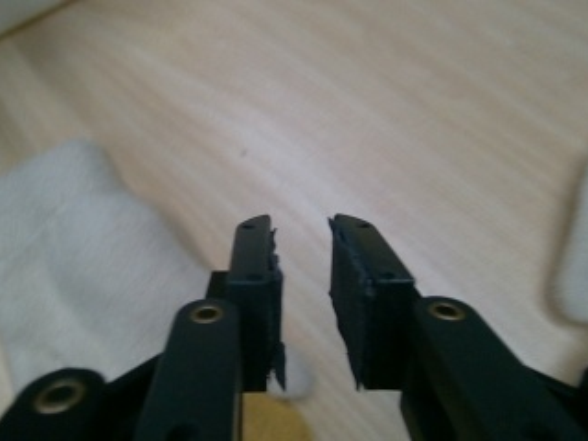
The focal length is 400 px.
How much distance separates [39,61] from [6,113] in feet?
0.15

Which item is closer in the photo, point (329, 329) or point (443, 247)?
point (329, 329)

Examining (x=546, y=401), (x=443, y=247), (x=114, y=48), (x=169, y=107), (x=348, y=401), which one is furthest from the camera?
(x=114, y=48)

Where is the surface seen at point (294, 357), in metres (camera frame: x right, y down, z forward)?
(0.000, 0.057, 0.166)

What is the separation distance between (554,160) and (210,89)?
197mm

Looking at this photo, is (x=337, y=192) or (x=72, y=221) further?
(x=337, y=192)

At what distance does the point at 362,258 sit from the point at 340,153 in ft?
0.47

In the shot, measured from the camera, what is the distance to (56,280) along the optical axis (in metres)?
0.17

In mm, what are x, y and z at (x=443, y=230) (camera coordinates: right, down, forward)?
(73, 5, 201)

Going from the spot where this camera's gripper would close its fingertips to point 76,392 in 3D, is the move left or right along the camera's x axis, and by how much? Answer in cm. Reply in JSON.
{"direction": "left", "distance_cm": 3.3}

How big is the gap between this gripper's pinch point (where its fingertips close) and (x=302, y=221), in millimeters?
88

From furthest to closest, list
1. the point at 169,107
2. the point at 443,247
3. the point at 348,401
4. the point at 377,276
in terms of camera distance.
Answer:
the point at 169,107 > the point at 443,247 > the point at 348,401 > the point at 377,276

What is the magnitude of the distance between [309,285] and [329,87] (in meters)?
0.12

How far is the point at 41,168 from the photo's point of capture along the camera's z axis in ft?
0.63

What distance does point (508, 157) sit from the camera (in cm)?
22.3

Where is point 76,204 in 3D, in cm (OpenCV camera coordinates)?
(-9.8, -0.7, 17.3)

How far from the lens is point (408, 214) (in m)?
0.20

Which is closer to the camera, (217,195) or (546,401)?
(546,401)

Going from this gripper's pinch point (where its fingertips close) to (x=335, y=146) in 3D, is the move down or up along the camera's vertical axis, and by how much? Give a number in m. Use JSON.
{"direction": "up", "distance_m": 0.050}

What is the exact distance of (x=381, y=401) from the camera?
165 mm

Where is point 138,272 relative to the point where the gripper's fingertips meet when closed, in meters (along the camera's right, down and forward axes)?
(-0.063, 0.012, 0.043)

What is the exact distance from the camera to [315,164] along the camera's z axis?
21.6 cm

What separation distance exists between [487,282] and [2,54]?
1.056 ft

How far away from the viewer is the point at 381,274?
0.08 m

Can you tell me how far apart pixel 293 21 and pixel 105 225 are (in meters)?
0.19

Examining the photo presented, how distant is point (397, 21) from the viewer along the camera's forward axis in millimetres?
271

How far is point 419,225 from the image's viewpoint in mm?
202
